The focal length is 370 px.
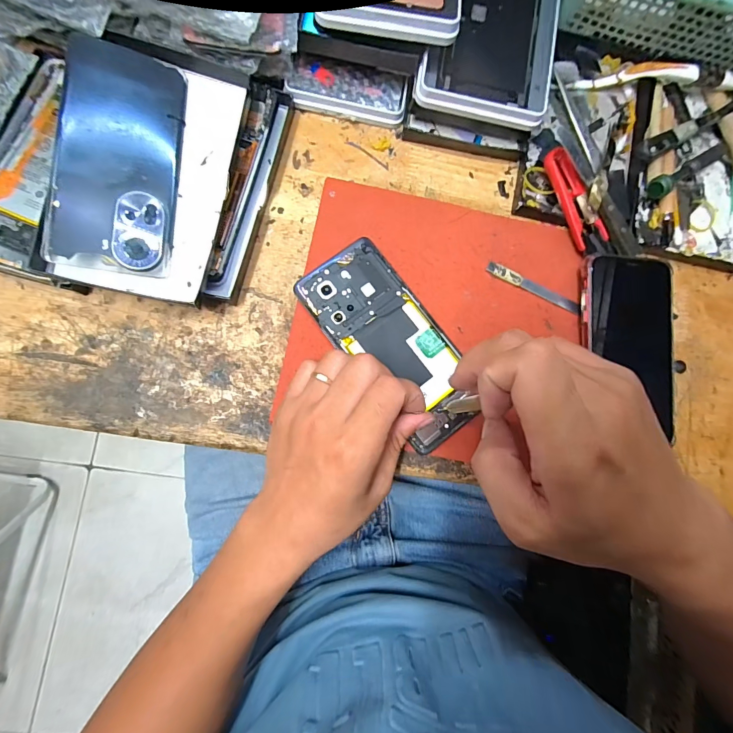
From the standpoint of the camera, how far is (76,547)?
0.870 meters

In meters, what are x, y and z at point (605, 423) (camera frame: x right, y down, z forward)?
(0.100, 0.024, 0.155)

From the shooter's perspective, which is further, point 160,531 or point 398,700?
point 160,531

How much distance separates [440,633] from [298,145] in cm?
40.6

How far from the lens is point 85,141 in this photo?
0.243 metres

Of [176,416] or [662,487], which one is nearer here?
[662,487]

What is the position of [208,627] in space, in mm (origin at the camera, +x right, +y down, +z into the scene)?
(-101, 167, 237)

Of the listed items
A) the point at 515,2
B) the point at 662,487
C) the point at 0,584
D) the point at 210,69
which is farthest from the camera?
the point at 0,584

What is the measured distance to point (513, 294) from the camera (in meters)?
0.301

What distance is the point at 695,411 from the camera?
0.305m

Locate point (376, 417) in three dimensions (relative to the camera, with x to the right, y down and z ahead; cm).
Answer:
(0.6, 3.0, 21.7)

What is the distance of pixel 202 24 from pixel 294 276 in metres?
0.169

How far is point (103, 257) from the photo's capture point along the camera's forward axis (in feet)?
0.806

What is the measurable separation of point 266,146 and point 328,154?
5.0 cm

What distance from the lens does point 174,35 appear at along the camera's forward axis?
260 mm

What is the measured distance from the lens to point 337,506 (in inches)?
8.74

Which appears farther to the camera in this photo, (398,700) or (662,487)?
(398,700)

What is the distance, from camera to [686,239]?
1.038ft

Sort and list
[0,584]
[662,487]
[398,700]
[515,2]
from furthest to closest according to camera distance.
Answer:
[0,584], [515,2], [398,700], [662,487]

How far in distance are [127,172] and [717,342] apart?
1.559 feet

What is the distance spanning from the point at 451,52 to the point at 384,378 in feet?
0.858

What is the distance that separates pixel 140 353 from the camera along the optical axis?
27.6 centimetres

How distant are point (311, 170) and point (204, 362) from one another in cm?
17.7
